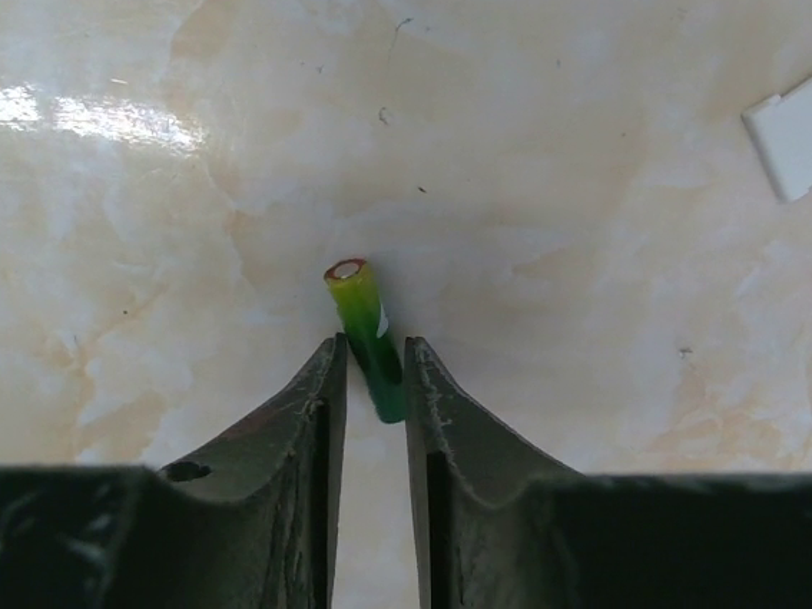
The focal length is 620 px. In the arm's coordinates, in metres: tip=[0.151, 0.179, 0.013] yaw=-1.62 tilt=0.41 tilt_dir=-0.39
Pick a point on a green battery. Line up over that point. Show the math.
Green battery: at (351, 275)
Where the gripper would land: (374, 354)
Gap right in the image ≈ -0.005 m
Gap up in the image ≈ 0.022 m
Image right, in the arm's axes = (cos(yaw), sin(yaw)) = (cos(-1.62), sin(-1.62)) = (-0.049, -0.999)
Image up, in the arm's axes = (-sin(yaw), cos(yaw)) = (0.999, -0.049)
Move = gap right × image right + gap up × image up = -0.005 × (-0.049, -0.999) + 0.022 × (0.999, -0.049) = (0.022, 0.004) m
Goal = tip + move = (0.151, 0.179) + (0.022, 0.004) = (0.173, 0.183) m
Length of the move = √(0.022² + 0.004²) = 0.022 m
Lined up already (within 0.02 m)? 0.022 ≥ 0.02, so no
